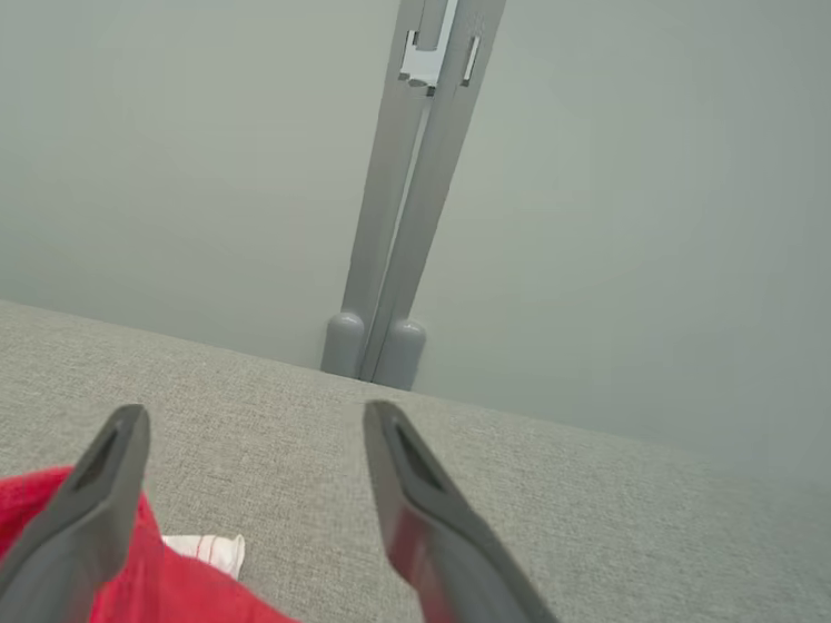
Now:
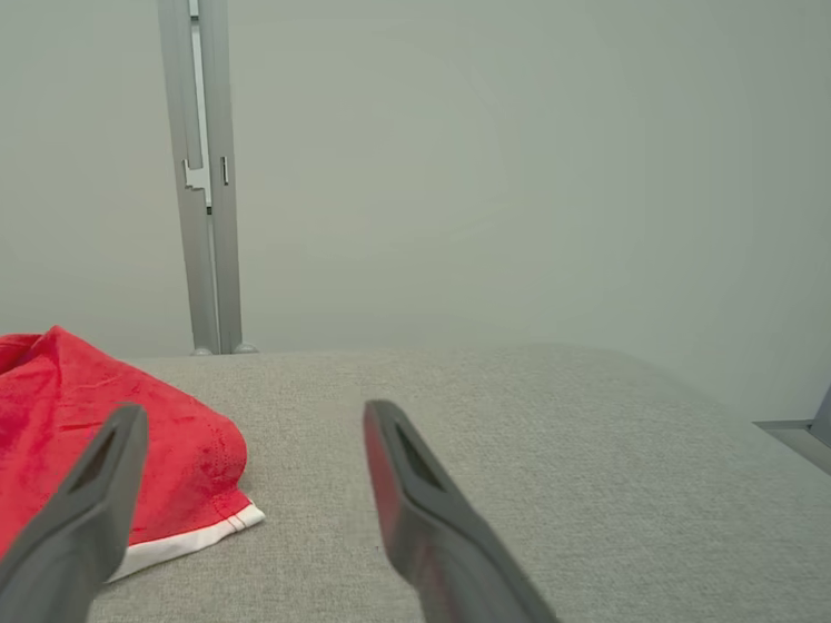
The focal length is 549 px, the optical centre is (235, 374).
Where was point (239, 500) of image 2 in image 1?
out of view
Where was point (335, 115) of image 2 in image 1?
out of view
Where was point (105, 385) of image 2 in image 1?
out of view
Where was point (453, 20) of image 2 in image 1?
out of view
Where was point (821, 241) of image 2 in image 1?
out of view
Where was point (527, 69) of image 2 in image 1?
out of view
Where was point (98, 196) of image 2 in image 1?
[262, 65]
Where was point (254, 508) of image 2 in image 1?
out of view
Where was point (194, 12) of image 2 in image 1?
out of view
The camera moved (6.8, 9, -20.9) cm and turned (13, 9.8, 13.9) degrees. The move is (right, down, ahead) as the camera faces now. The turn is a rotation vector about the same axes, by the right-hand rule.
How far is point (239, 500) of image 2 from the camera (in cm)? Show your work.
Same point in image 1: out of view, so can't triangulate
Estimated depth ≈ 29.4 cm
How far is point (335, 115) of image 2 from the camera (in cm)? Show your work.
Same point in image 1: out of view, so can't triangulate
Estimated depth ≈ 68.0 cm
